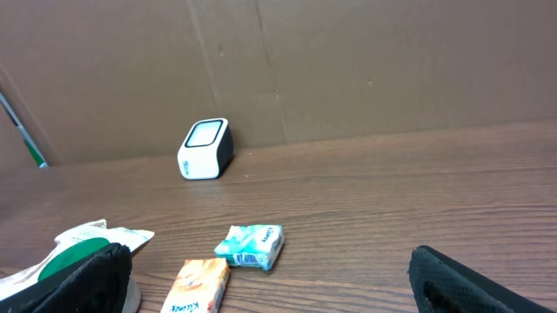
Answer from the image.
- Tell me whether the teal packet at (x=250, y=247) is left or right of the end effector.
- My answer: left.
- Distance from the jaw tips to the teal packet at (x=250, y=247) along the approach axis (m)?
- 0.179 m from the fingertips.
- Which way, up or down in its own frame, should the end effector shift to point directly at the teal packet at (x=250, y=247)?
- Go down.
